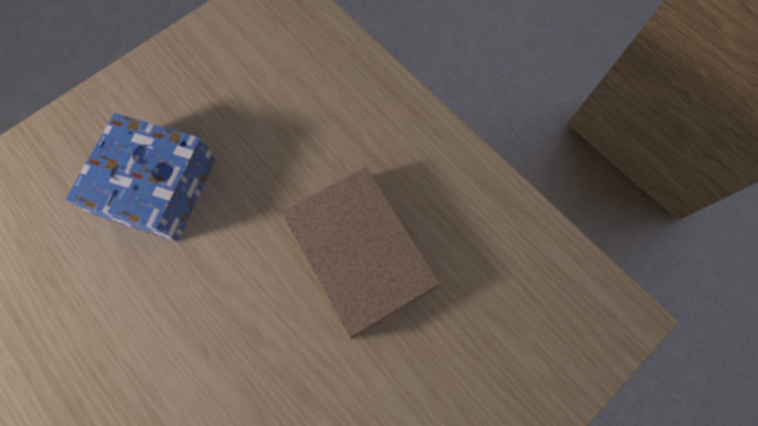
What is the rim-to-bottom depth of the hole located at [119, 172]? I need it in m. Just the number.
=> 0.003
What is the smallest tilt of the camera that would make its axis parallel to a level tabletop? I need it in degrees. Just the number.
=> 72
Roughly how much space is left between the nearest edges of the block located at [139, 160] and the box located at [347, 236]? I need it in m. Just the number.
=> 0.144
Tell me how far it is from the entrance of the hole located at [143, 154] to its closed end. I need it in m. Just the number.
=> 0.007
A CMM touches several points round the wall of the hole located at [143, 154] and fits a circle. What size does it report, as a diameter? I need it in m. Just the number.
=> 0.032
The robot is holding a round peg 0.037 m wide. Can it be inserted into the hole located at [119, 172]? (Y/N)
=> N
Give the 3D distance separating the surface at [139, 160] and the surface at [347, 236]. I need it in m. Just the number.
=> 0.324
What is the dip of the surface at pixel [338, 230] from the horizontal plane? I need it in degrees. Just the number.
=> 0
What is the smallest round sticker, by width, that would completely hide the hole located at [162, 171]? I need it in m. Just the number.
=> 0.031
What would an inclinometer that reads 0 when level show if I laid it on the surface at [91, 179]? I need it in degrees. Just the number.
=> 0
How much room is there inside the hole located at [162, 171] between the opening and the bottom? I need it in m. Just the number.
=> 0.014
